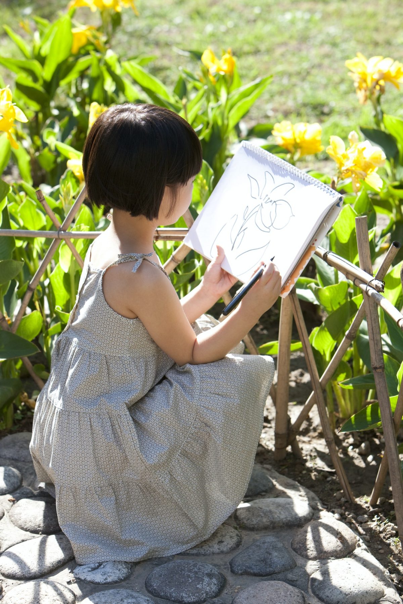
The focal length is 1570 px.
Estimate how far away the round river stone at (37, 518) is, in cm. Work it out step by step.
Edge pixels: (8, 515), (57, 515)
Real span: about 8.6 cm
Apparent span = 57 - 8 = 49 px
Distance = focal length * real span / apparent span = 1570 * 8.6 / 49 = 275.6 cm
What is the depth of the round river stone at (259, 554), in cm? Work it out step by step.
Edge pixels: (230, 569), (288, 550)
Real span: about 10.4 cm
Apparent span = sqrt((288 - 230)^2 + (569 - 550)^2) = 61 px
Distance = focal length * real span / apparent span = 1570 * 10.4 / 61 = 267.7 cm
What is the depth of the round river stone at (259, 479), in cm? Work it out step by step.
Edge pixels: (256, 465), (256, 495)
Real span: about 5.7 cm
Apparent span = 495 - 465 = 30 px
Distance = focal length * real span / apparent span = 1570 * 5.7 / 30 = 298.3 cm
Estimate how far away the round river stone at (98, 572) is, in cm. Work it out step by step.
Edge pixels: (73, 576), (130, 570)
Real span: about 9.7 cm
Apparent span = sqrt((130 - 73)^2 + (576 - 570)^2) = 57 px
Distance = focal length * real span / apparent span = 1570 * 9.7 / 57 = 267.2 cm
